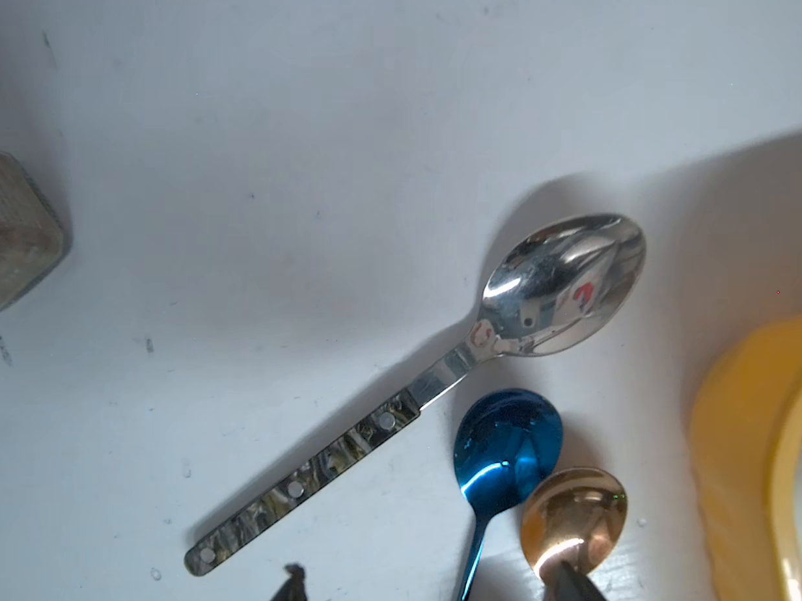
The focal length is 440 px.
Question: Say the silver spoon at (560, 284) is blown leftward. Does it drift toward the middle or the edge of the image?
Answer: the middle

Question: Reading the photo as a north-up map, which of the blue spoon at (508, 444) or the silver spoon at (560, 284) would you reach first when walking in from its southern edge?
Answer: the blue spoon

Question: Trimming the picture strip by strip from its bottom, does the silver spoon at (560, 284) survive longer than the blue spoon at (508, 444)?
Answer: yes

